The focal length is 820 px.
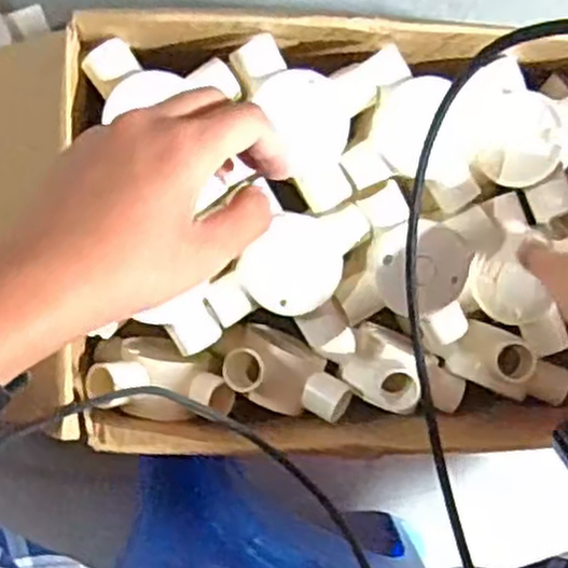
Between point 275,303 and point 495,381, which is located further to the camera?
point 495,381

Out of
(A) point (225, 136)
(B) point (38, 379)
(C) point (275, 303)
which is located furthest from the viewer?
(C) point (275, 303)

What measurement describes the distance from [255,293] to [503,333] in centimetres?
19.3

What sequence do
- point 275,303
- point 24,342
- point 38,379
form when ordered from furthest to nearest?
point 275,303 > point 38,379 > point 24,342

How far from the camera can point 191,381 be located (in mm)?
565

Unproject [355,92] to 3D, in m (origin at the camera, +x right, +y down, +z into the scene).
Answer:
(0.046, -0.123, 0.529)

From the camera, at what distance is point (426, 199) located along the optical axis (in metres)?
0.580

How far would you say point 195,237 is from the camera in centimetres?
31.3

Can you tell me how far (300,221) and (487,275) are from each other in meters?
0.145

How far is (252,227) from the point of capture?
0.334m

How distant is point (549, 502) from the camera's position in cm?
66.2

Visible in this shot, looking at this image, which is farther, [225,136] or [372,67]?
[372,67]

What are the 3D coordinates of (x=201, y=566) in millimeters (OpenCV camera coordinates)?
(-51, 175, 506)

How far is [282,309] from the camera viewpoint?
531 millimetres

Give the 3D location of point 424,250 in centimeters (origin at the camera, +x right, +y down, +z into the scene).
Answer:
(9.1, -2.2, 53.6)

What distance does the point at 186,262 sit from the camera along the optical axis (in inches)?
12.24

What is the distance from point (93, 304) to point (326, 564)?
0.291m

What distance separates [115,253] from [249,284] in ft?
0.785

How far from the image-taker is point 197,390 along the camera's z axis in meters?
0.563

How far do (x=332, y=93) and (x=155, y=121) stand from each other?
0.776 ft

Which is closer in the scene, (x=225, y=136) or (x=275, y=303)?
(x=225, y=136)

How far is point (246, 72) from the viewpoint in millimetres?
519

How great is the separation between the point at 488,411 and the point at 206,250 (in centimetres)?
37.5
